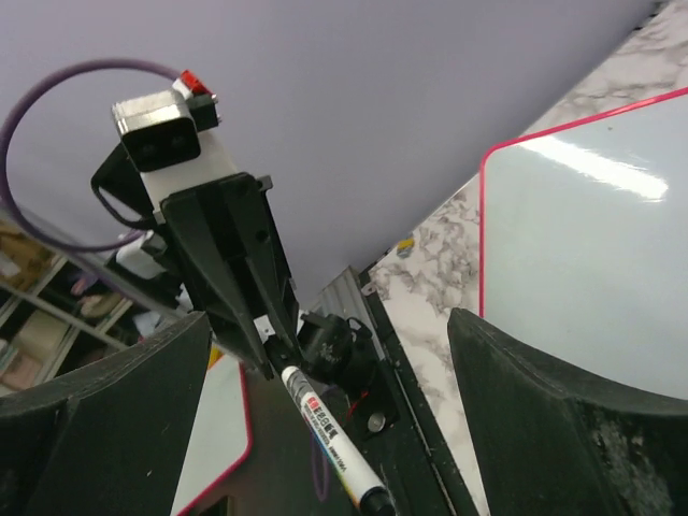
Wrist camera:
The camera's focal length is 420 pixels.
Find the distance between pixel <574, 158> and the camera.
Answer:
around 416 mm
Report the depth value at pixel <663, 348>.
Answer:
around 345 mm
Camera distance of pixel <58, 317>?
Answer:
around 2402 mm
